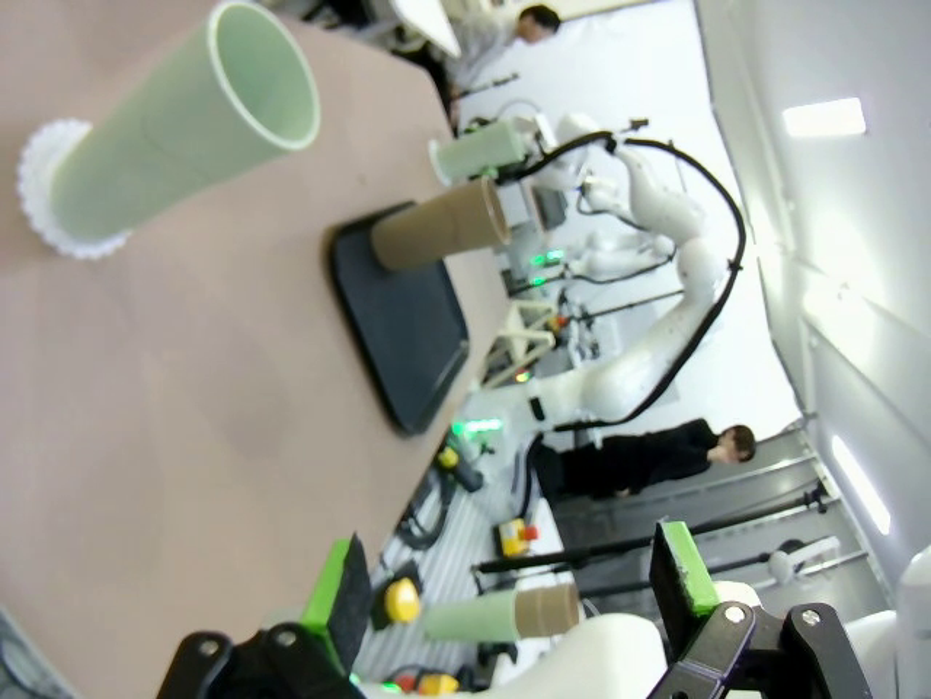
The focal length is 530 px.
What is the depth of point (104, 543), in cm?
23.6
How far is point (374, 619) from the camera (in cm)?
70.3
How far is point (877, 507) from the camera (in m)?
2.70
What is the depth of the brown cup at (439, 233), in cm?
62.9
